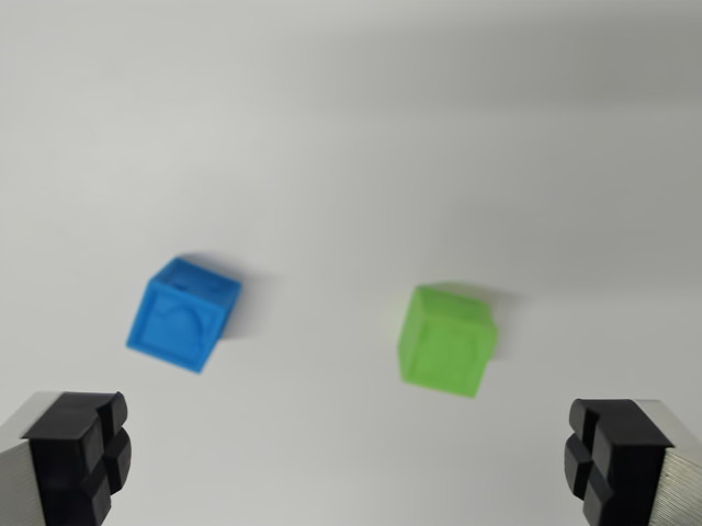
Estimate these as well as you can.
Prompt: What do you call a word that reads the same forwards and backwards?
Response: It's called a palindrome.

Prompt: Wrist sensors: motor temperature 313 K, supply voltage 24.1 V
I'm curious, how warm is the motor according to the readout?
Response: The motor temperature reads 313 K.

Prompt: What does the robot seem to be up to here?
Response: Probably picking up or moving blocks

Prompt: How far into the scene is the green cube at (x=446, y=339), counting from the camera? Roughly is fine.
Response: 0.38 m

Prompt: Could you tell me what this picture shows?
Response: A blue cube and a green cube sit apart on a plain pale grey surface, with the dark fingers of a gripper at the lower left and lower right edges.

